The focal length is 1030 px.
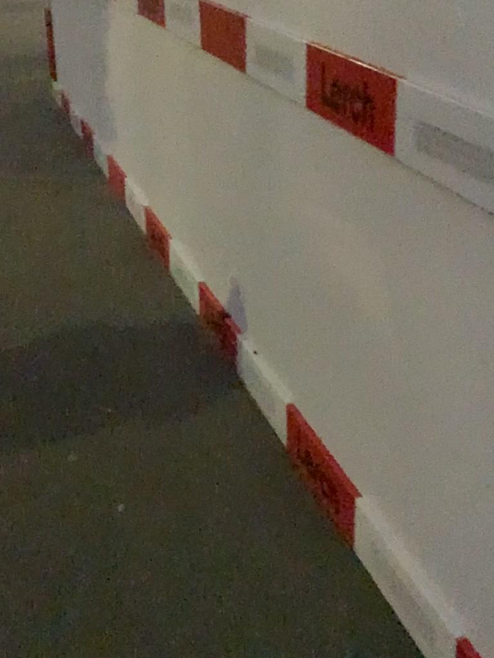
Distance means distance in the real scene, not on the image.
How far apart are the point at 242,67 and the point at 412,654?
1.63 metres

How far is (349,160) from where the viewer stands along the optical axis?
2.19 m

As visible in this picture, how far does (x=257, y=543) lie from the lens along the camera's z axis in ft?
8.17

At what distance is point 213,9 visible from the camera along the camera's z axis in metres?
3.09

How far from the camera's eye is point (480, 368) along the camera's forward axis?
1751 millimetres

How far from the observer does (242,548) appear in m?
2.47

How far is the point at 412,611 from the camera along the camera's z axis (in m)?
2.12

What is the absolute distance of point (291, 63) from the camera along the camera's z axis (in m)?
2.46

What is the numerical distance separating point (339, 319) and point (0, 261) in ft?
7.74

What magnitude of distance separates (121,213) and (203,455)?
2286 millimetres

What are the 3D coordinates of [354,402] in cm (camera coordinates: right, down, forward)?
(25, 17, 236)

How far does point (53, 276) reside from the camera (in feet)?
13.7

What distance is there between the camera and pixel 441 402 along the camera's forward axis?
1.92 metres

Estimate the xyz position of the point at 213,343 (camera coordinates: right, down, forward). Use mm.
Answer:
(-111, 51, 3433)

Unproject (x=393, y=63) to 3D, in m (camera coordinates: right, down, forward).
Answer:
(0.27, -0.49, 1.90)
